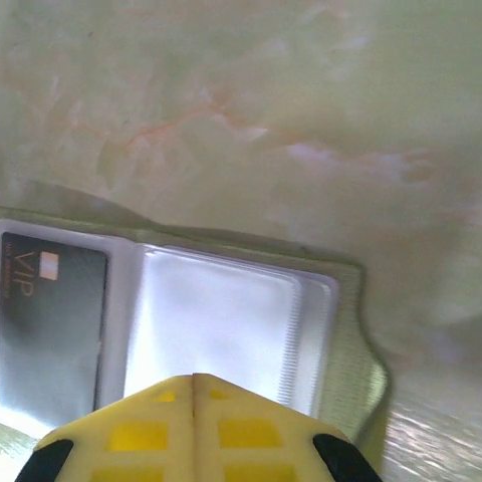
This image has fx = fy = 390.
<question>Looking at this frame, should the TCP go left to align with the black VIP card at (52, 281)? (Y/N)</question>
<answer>Y</answer>
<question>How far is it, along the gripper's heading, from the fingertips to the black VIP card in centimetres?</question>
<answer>7.0 cm.</answer>
